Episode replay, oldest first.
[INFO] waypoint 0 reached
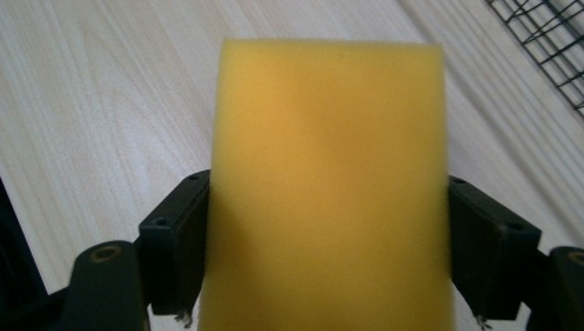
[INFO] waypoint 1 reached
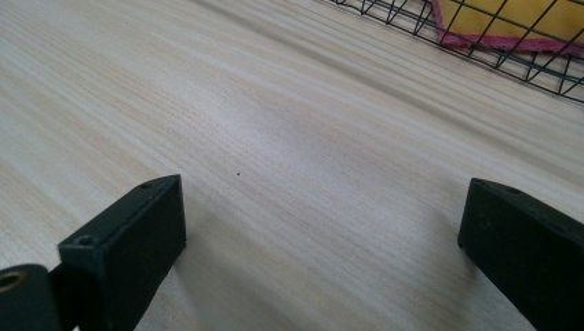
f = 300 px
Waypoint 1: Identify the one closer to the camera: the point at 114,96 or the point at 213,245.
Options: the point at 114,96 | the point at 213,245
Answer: the point at 213,245
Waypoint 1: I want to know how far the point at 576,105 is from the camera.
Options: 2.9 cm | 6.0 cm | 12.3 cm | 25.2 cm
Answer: 12.3 cm
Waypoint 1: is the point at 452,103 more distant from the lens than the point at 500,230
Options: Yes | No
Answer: Yes
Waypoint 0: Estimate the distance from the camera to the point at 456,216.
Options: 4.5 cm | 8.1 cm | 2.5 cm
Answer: 8.1 cm
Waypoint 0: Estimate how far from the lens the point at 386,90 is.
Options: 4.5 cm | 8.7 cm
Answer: 8.7 cm
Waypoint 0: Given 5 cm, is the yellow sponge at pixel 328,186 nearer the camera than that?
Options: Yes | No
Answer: No
